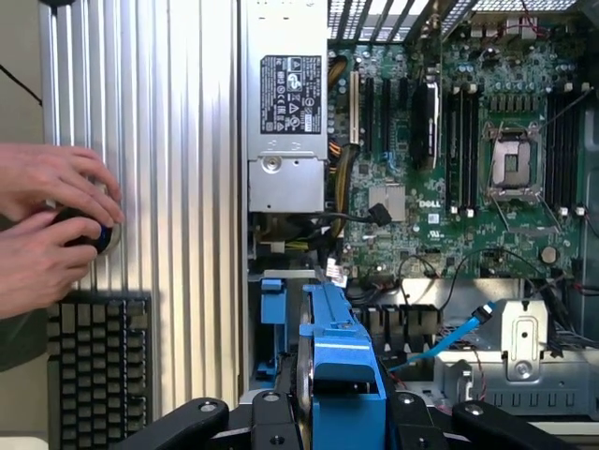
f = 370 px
distance from camera to the surface at (203, 294) ... 19.3 inches
distance from camera to the surface at (131, 157) ... 18.8 inches
larger camera distance the surface at (321, 33) or the surface at (158, 172) ... The surface at (158, 172)
